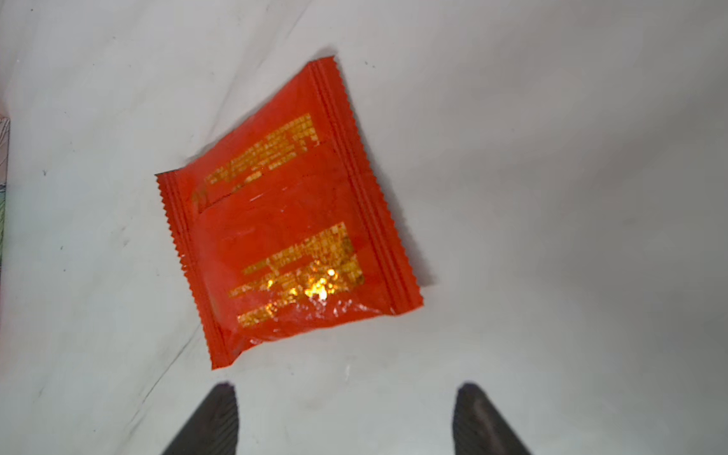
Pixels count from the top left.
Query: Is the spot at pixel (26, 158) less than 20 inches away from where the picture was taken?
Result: Yes
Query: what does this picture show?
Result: a shiny red packet with gold printing lies on a pale, marbled surface, with two blurry dark gripper tips at the bottom edge.
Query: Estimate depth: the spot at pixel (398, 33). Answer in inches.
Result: 5.3 inches
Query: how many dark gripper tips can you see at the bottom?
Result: there are two.
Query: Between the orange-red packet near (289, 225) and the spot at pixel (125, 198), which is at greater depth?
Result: The spot at pixel (125, 198)
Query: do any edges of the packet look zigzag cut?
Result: yes, it has zigzag edges.
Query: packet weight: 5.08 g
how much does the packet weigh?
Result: 5.08 g
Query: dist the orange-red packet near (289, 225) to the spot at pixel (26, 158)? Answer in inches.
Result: 10.7 inches
